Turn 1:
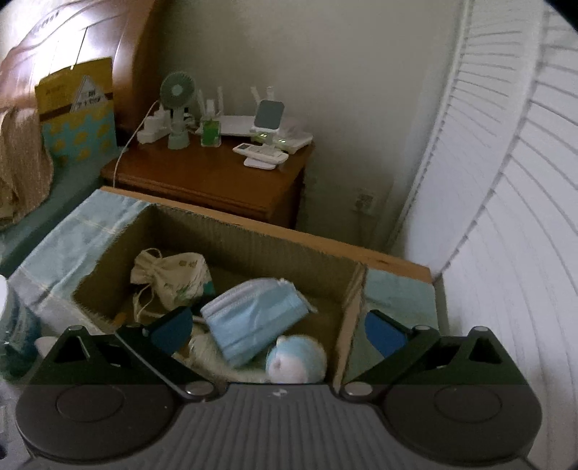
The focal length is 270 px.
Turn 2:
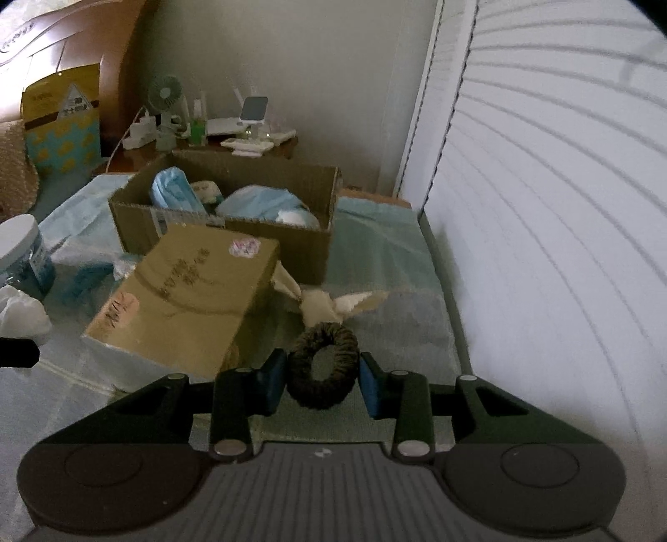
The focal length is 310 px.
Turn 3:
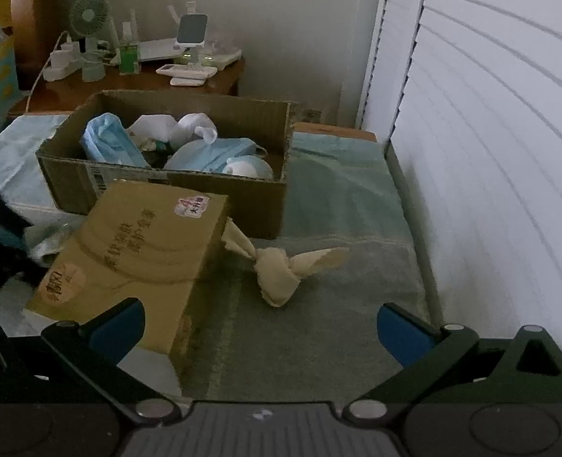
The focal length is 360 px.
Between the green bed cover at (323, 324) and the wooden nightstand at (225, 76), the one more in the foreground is the green bed cover.
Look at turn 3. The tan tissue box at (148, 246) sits 21 cm from the camera.
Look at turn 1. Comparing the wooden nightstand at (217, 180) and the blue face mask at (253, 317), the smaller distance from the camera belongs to the blue face mask.
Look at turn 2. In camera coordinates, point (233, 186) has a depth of 36 cm.
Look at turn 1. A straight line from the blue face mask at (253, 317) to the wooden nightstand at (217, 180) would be 40 cm long.
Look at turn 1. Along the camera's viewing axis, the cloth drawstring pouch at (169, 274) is 24 cm out.
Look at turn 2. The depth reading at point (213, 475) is 5 cm.
